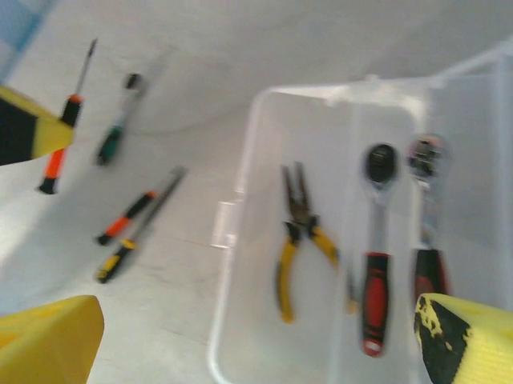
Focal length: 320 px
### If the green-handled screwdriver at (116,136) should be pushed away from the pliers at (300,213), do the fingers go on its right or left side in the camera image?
right

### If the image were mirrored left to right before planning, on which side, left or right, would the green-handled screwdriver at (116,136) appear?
right

